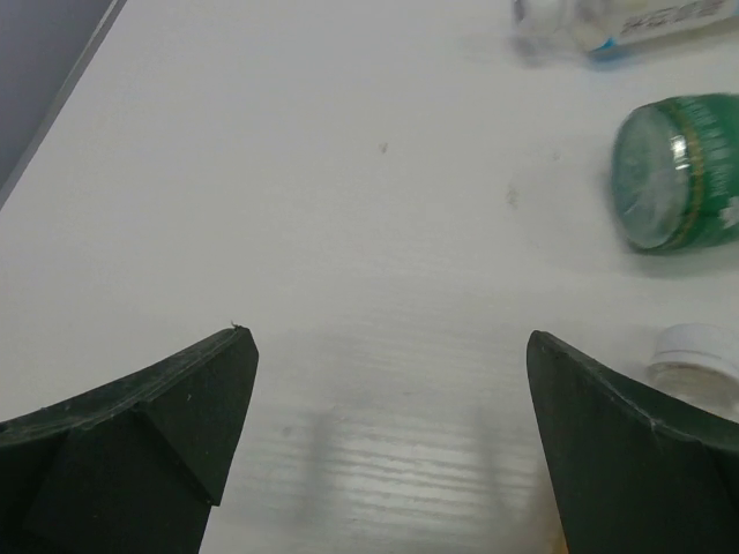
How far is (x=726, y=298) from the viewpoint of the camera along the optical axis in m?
0.21

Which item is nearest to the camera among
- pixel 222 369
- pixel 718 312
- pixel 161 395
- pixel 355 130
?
pixel 161 395

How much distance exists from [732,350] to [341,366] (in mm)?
148

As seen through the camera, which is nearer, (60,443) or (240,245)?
(60,443)

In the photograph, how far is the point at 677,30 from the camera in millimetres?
272

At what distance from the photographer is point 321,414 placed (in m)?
0.21

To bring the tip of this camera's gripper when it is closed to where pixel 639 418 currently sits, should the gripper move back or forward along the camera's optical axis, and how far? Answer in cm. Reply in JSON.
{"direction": "back", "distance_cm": 7.2}

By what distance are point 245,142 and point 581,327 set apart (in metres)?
0.20

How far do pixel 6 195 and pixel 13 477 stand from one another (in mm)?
279

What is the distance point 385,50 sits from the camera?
30.8 cm

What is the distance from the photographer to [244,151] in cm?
28.0

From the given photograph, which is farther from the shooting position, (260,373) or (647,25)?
(647,25)

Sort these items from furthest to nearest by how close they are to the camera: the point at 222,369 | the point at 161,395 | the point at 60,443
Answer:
the point at 222,369
the point at 161,395
the point at 60,443

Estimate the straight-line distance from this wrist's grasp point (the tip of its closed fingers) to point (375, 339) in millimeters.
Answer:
74

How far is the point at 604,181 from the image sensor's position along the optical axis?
250mm

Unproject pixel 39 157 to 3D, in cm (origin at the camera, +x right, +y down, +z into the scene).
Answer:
(-18.2, -6.6, 29.0)

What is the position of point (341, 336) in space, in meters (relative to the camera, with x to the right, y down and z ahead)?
(-0.012, 0.026, 0.224)

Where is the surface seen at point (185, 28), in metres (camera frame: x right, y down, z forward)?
(-0.119, -0.161, 0.333)

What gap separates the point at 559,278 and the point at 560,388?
126mm

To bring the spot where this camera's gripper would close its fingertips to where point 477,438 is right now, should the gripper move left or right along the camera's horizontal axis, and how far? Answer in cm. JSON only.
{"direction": "right", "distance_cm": 3.8}

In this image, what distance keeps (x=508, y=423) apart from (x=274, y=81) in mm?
234

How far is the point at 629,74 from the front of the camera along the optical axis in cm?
28.3

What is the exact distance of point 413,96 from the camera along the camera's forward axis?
0.29m

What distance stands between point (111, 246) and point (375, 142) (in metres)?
0.14

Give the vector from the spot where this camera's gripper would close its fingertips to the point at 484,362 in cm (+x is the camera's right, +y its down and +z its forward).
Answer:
(4.4, 1.9, 6.3)

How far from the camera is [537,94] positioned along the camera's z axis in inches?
11.10
